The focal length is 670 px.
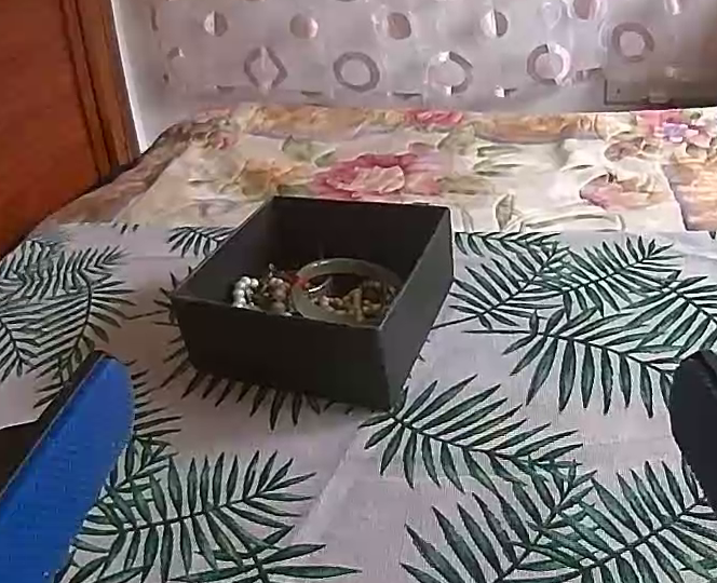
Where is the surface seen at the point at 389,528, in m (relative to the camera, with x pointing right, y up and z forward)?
(0.012, -0.106, 0.284)

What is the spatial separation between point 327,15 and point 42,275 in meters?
1.82

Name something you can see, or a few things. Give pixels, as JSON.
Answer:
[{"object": "bangle", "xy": [347, 287]}]

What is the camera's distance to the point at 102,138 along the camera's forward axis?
1463mm

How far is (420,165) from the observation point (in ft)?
4.26

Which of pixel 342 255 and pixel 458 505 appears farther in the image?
pixel 342 255

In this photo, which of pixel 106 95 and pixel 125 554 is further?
pixel 106 95

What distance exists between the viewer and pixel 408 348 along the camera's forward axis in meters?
0.36

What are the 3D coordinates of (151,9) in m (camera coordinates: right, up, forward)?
(-0.775, 1.001, 2.190)

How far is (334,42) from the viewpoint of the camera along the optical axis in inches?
84.14

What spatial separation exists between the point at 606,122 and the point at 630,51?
778 mm

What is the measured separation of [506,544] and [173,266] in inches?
13.19

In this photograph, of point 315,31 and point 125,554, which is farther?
point 315,31

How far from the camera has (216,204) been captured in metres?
1.20

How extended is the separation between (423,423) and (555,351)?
0.09m

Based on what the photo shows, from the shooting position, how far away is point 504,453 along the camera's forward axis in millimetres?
309

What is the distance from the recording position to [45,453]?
0.09 meters

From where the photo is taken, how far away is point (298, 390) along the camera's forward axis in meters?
0.36
